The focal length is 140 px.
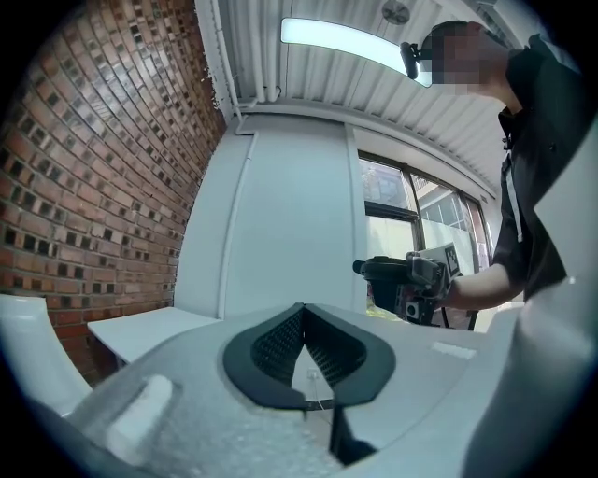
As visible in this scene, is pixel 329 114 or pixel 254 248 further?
pixel 329 114

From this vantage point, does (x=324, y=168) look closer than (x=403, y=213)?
Yes

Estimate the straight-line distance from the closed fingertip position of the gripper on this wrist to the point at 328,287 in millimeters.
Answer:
867

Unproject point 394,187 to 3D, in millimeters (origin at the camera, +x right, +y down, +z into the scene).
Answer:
(1261, -663, 1650)

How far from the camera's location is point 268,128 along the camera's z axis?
48.96 inches

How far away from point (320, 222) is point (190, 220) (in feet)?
3.297

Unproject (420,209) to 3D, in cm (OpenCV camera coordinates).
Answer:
(166.1, -36.9, 160.1)

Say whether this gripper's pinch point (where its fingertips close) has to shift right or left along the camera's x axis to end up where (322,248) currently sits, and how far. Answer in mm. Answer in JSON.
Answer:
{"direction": "right", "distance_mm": 142}

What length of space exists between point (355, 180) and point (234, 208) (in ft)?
3.360

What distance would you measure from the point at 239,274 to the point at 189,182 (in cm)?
79.7

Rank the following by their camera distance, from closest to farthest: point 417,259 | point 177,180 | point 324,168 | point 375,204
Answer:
point 417,259 → point 177,180 → point 324,168 → point 375,204

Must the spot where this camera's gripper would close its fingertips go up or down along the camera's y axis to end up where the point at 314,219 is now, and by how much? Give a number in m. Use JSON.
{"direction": "up", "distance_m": 0.173}

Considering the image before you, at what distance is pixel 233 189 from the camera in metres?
1.023

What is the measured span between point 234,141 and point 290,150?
571mm

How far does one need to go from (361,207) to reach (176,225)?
4.578 ft

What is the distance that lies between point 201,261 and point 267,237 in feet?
1.669

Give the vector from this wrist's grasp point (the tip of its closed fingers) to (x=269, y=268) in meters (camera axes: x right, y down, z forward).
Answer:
(-0.217, 0.160, 0.793)

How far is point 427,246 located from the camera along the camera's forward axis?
4.823ft

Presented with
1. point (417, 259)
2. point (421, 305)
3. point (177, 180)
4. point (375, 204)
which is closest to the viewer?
point (417, 259)

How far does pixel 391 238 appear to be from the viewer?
4.795 feet

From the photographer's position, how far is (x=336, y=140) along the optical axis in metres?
1.288

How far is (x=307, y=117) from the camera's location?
1.363 meters

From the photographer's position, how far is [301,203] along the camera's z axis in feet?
3.428

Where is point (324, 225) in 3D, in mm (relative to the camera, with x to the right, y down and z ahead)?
(171, -78, 1020)

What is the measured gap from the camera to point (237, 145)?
3.780ft

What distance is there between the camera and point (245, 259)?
0.902 meters

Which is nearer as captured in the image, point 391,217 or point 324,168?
point 324,168
